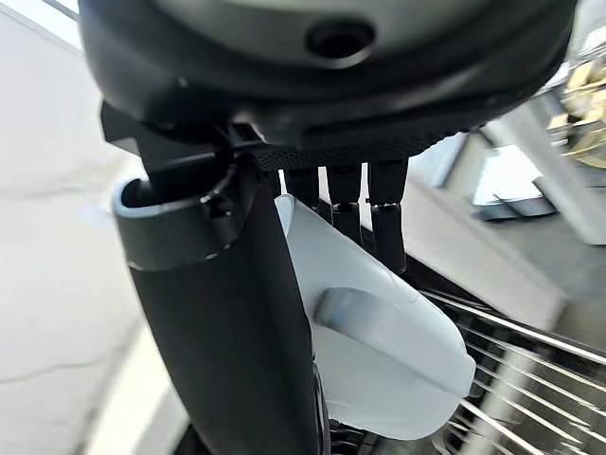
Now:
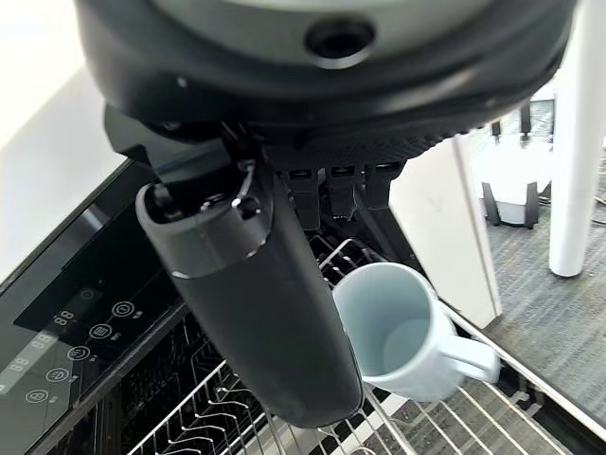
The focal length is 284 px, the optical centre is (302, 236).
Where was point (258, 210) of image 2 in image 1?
moved
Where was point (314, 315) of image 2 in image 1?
on the gripper
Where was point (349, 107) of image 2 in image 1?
on the gripper
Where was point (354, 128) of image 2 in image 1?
on the gripper
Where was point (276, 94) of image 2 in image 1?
on the gripper
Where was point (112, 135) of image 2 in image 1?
on the gripper
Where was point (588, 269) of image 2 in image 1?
out of view
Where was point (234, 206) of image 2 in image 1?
moved
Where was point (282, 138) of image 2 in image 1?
on the gripper
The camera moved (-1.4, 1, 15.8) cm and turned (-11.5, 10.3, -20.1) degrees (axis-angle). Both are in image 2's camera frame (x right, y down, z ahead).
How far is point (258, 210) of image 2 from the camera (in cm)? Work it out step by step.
Match in image 1: it moved, so can't triangulate
Estimated depth ≈ 5.5 cm
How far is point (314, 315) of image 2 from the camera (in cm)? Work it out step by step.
Match in image 1: it moves with the camera, so can't triangulate
Estimated depth ≈ 6.7 cm
